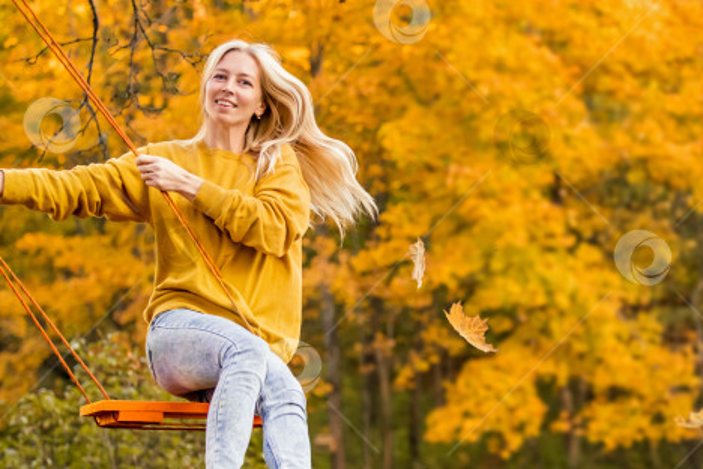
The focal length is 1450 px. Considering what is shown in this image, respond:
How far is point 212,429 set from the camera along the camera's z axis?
3872 millimetres

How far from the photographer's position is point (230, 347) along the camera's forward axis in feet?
13.0

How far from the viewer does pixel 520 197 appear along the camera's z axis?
46.3 feet

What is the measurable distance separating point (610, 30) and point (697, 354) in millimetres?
5008

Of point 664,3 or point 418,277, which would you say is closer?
point 418,277

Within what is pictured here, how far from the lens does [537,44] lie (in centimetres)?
1486

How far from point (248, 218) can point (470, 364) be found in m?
11.1

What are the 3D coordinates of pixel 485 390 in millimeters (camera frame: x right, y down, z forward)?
(1351, 1562, 14503)

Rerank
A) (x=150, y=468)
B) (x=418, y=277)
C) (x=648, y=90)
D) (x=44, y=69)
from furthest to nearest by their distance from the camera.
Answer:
(x=648, y=90) > (x=44, y=69) > (x=150, y=468) > (x=418, y=277)

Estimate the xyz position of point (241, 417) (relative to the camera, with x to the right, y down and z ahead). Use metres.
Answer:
(-0.29, 0.49, 3.86)

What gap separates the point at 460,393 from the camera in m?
14.7

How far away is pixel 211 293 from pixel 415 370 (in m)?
13.6

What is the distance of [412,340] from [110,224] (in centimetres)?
599

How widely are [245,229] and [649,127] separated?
11.1 m

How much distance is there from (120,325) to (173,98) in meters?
2.64

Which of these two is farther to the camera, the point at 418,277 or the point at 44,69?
the point at 44,69

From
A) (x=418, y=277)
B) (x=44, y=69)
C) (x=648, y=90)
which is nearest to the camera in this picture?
(x=418, y=277)

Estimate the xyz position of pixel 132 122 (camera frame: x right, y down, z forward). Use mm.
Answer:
(-1777, -909, 11853)

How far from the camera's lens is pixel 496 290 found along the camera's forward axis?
13858 mm

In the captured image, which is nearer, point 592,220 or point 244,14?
point 244,14

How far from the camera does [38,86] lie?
12.6 meters

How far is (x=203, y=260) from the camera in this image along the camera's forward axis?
4.19m

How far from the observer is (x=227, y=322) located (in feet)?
13.3
